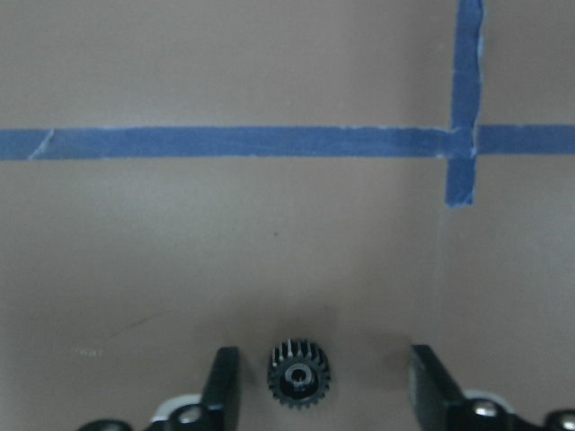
I'd like to know the width of the gear at pixel (298, 370). Round it.
-> 2 cm.
What's the range from the camera to the gear at pixel (298, 370)?
a) 5 cm b) 9 cm c) 15 cm
-> c
